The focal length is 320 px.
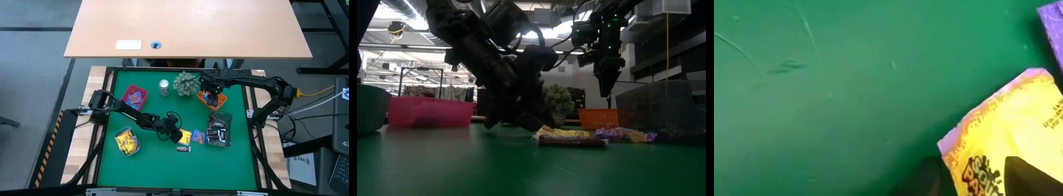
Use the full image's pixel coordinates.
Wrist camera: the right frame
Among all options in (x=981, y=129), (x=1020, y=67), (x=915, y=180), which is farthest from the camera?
(x=1020, y=67)

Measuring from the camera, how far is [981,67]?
0.130m

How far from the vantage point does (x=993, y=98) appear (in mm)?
111

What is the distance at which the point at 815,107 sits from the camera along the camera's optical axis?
0.100 meters

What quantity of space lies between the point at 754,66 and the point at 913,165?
0.189 feet

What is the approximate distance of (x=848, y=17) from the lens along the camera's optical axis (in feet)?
0.369

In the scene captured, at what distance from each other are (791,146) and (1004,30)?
0.104 metres

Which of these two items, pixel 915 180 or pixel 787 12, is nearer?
pixel 915 180

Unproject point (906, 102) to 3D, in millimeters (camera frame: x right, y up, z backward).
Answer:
(6, -2, -112)

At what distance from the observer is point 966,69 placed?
0.126m

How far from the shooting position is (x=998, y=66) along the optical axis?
0.133 metres

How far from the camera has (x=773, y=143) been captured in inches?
3.66

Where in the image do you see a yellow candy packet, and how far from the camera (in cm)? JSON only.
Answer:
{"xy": [1027, 131], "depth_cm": 10.9}

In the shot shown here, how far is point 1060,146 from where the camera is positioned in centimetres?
11.5

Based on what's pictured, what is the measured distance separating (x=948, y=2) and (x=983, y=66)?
0.031m

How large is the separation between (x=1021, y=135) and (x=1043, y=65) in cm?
5.5

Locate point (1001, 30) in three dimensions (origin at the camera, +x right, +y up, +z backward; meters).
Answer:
(0.052, 0.031, -0.140)
